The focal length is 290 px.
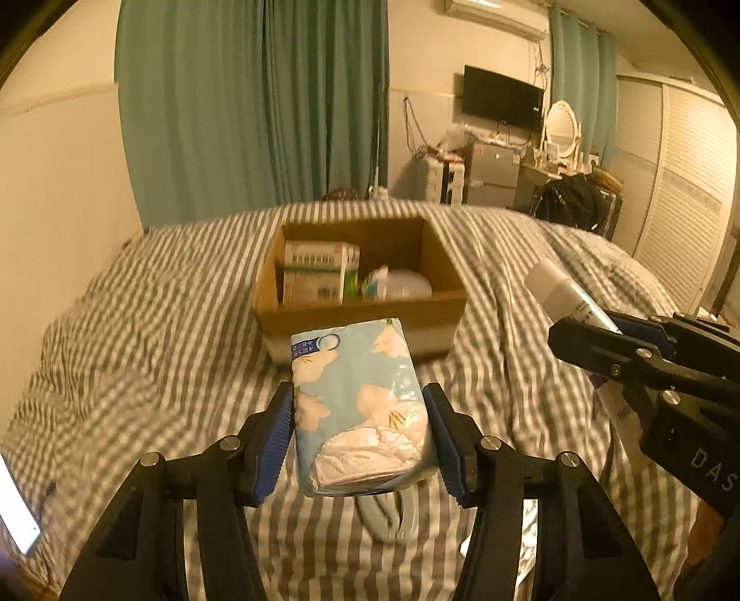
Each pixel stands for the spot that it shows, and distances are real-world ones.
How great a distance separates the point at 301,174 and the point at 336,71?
3.028 ft

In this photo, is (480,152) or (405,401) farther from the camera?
(480,152)

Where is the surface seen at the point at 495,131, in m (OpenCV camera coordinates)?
(1.087, -1.474, 1.734)

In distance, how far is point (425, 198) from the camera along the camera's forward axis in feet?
5.812

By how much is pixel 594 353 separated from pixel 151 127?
116.5 cm

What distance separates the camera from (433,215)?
602 mm

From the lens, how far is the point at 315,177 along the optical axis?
213.6 cm

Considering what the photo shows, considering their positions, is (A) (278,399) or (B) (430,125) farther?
(B) (430,125)

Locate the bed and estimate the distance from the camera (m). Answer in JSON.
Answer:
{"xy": [139, 352], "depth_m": 0.329}

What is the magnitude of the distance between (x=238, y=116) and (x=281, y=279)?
157.1 cm

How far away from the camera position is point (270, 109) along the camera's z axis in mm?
1647

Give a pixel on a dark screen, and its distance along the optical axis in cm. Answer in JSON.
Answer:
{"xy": [503, 98], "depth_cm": 151.3}

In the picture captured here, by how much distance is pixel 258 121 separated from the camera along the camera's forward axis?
63.16 inches

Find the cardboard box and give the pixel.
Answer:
[359, 278]

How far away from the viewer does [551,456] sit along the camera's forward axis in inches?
8.63

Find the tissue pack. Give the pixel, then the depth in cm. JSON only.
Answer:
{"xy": [359, 407], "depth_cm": 9.9}

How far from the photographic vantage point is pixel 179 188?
86.7 centimetres

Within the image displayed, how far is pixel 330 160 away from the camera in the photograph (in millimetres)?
2067

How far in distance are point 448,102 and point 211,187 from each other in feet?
5.901

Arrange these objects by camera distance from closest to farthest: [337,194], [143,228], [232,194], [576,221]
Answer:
1. [143,228]
2. [576,221]
3. [232,194]
4. [337,194]

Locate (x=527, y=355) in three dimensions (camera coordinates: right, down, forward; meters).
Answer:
(0.217, 0.051, 0.319)
